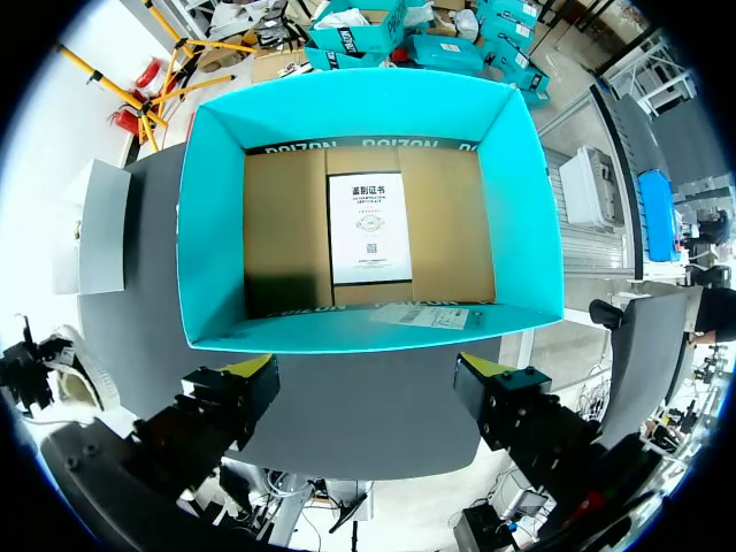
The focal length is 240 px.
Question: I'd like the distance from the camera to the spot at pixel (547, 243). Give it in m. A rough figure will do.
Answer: 0.22 m.

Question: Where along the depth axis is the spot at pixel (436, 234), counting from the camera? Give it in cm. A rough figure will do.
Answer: 35 cm.

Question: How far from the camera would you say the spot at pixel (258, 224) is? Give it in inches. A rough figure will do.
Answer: 14 in.

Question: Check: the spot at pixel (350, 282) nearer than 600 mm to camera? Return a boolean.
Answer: True

